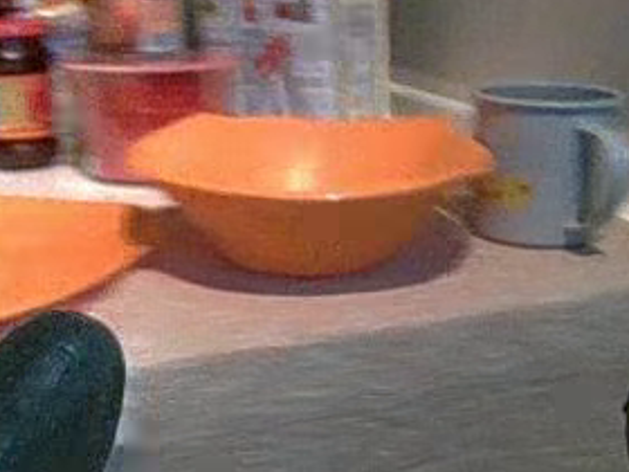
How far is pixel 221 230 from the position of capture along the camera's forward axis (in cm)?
41.6

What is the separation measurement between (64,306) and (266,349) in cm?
9.7

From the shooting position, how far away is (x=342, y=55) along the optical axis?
0.68 metres

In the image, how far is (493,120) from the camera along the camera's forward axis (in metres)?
0.49

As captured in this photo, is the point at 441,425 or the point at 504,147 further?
the point at 504,147

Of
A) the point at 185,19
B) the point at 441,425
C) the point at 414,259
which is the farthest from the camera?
the point at 185,19

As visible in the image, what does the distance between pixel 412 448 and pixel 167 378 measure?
117 mm

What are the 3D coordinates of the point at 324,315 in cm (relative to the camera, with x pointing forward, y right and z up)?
(39.3, 0.4, -3.5)

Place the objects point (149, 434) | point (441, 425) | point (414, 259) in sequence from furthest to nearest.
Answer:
point (414, 259), point (441, 425), point (149, 434)

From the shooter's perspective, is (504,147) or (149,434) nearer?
(149,434)

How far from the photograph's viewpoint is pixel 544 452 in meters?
0.43

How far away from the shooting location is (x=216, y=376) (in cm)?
35.4

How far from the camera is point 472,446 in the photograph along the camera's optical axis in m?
0.41

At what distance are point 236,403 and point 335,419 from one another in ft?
0.15

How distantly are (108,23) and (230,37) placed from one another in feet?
0.32

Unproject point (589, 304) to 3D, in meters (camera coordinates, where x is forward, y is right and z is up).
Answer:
(0.421, 0.127, -0.032)

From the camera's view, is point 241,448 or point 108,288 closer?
point 241,448

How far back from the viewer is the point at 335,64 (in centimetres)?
68.7

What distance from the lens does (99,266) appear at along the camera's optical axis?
1.433 feet

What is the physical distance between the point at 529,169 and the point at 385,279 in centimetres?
10.6

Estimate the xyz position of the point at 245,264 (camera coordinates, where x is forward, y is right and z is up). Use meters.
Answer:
(0.435, -0.033, -0.014)

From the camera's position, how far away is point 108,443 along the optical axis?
0.10 m

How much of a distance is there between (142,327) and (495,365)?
156 mm
